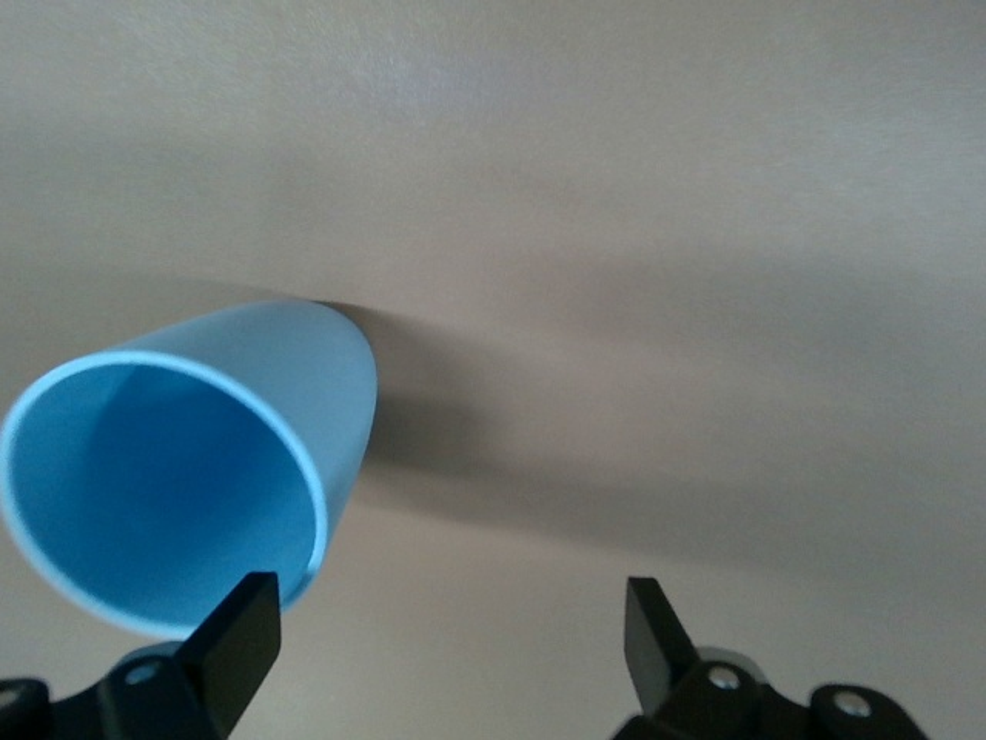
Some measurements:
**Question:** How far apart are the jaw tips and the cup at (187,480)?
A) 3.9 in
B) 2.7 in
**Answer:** A

